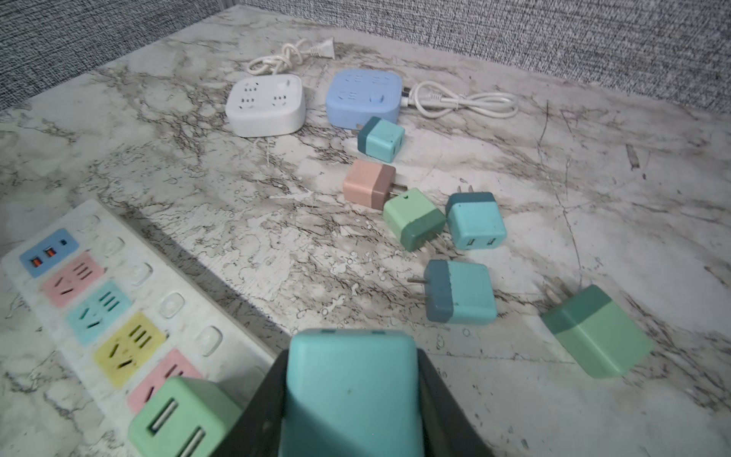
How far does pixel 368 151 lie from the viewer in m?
0.304

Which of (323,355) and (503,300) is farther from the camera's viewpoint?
(503,300)

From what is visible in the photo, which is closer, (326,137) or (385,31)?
(326,137)

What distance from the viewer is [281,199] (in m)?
0.279

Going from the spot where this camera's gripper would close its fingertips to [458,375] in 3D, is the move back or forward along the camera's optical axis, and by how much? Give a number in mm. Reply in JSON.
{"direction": "forward", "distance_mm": 88}

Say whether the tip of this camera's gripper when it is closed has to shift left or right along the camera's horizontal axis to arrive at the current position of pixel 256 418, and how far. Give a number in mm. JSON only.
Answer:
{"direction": "left", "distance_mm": 24}

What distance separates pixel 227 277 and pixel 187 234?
0.069 m

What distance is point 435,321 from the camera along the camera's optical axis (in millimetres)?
198

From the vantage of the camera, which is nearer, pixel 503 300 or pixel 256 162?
pixel 503 300

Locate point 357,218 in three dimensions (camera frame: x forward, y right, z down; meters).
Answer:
(0.262, 0.003, 0.000)

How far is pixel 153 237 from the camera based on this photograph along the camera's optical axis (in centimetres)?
25.6

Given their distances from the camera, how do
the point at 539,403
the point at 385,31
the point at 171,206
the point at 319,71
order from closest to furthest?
the point at 539,403
the point at 171,206
the point at 319,71
the point at 385,31

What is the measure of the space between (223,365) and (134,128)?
364mm

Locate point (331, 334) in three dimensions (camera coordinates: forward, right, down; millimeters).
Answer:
(81, -7, 34)

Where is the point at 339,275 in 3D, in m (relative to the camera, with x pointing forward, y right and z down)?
(0.228, -0.014, 0.047)

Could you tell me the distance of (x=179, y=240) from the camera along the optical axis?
0.829 ft

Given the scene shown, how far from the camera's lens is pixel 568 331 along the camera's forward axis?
179 millimetres

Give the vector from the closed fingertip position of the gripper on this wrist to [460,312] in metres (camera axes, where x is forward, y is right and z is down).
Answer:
(0.087, 0.077, 0.012)

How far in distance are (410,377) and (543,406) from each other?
0.536ft

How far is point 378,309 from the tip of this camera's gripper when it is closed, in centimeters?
11.8

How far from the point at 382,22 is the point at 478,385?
0.602 meters

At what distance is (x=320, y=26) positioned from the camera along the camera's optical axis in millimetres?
546

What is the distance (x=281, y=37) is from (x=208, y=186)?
0.383 metres

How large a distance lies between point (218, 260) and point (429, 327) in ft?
0.641

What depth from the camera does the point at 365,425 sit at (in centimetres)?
7.0

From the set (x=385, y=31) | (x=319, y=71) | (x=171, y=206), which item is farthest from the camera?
(x=385, y=31)

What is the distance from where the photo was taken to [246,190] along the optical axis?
0.942 ft
